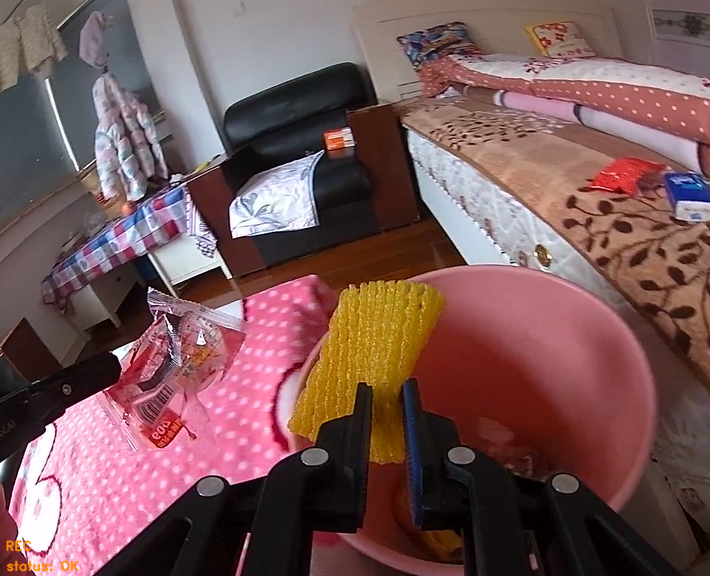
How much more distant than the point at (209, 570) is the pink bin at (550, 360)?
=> 21 cm
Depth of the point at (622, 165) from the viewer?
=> 30 cm
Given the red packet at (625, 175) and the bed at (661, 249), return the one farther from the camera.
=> the red packet
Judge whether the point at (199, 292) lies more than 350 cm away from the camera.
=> no
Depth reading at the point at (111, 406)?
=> 14 cm
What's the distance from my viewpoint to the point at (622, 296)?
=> 27 cm
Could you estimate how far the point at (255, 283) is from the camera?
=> 152 cm
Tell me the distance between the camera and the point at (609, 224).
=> 29 cm
